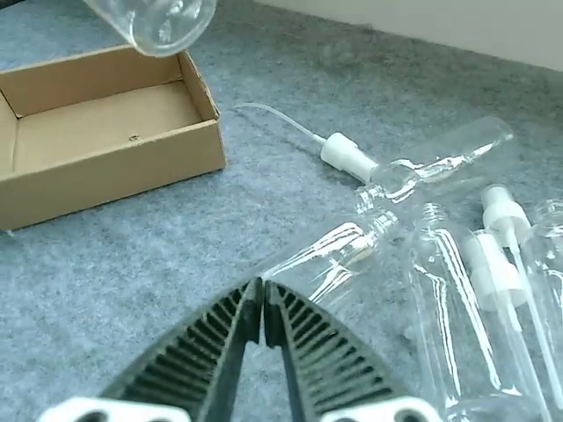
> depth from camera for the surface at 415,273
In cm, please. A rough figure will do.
22 cm
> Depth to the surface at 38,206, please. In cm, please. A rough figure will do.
25 cm
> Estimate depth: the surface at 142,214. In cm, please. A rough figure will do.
26 cm
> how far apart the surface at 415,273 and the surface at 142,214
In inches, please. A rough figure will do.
7 in
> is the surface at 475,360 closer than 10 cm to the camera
No
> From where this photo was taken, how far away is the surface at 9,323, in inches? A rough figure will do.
8 in
